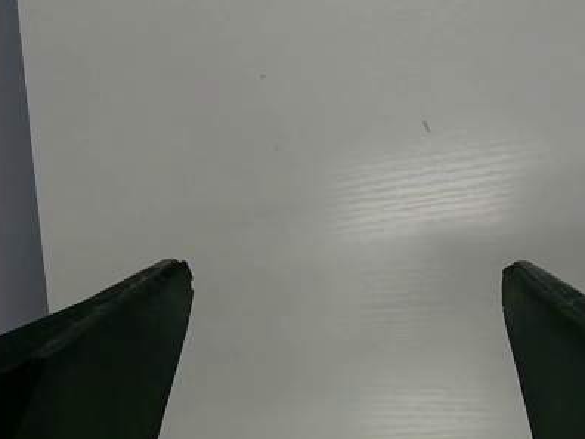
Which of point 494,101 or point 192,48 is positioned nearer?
point 494,101

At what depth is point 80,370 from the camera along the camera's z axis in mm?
103

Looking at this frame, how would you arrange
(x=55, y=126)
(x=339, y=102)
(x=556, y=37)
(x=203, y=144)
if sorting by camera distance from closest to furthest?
(x=556, y=37)
(x=339, y=102)
(x=203, y=144)
(x=55, y=126)

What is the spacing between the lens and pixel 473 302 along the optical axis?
0.32 metres

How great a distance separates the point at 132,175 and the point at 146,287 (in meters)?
0.28

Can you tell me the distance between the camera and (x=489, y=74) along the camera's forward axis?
309 millimetres

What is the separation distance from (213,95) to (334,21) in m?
0.09

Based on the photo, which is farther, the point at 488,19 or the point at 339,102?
the point at 339,102

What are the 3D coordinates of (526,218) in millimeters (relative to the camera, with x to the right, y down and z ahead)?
(128, -1, 303)

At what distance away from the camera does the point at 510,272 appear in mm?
141

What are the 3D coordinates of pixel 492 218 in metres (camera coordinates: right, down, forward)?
(0.111, -0.001, 0.310)

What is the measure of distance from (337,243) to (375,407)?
9.9 centimetres

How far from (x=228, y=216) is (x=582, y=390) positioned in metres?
0.30

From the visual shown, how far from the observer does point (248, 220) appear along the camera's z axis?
36.8cm

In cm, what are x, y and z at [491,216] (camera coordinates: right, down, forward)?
(11.0, -0.2, 31.0)

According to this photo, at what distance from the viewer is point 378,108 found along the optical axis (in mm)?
334

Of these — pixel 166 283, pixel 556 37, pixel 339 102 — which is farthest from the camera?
pixel 339 102

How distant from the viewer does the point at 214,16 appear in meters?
0.38

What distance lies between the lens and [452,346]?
1.051 feet

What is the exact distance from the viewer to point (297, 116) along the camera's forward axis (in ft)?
1.16

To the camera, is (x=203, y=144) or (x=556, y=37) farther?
(x=203, y=144)

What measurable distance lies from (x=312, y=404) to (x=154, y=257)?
141 mm

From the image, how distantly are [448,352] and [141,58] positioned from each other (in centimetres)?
27.3
